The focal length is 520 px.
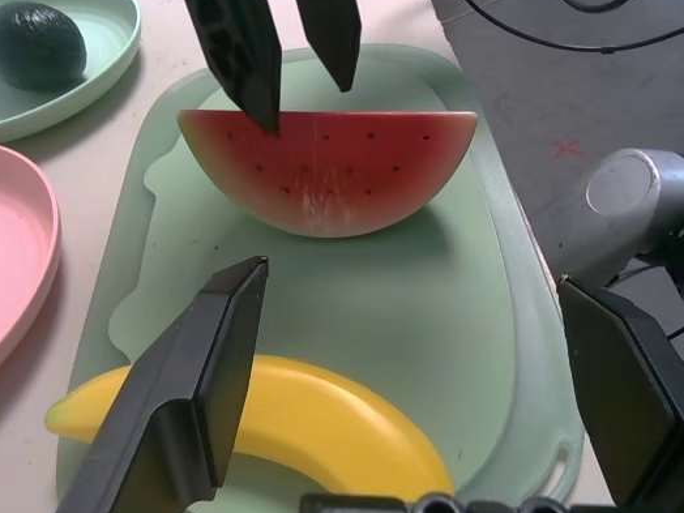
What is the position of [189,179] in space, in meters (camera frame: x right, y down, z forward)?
(-0.087, -0.044, 0.301)

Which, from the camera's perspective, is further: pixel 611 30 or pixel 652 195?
pixel 611 30

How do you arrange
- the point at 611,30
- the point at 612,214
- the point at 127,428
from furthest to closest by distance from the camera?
1. the point at 611,30
2. the point at 612,214
3. the point at 127,428

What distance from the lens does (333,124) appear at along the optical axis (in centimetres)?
21.1

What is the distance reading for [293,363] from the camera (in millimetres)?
185

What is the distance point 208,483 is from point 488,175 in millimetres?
221

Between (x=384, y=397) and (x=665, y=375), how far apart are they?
13.4cm

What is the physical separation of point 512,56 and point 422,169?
1917 mm

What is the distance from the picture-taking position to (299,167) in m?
0.222

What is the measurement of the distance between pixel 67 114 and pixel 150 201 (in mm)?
97

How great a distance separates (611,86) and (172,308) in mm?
1869

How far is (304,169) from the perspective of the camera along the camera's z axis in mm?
222

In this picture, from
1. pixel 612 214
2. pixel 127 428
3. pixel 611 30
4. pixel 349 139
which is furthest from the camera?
pixel 611 30

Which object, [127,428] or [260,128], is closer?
[127,428]

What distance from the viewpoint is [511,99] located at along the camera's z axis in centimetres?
175.2

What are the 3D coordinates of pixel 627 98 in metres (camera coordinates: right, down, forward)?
(0.951, -0.529, 1.659)

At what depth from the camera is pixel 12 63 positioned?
13.26 inches

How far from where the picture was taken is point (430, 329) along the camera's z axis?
22.2cm

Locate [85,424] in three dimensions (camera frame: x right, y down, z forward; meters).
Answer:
(-0.087, 0.057, 0.178)

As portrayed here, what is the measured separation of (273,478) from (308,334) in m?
0.062

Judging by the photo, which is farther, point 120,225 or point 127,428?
point 120,225

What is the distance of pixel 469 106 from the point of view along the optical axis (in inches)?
12.59

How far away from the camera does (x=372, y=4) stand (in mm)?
405
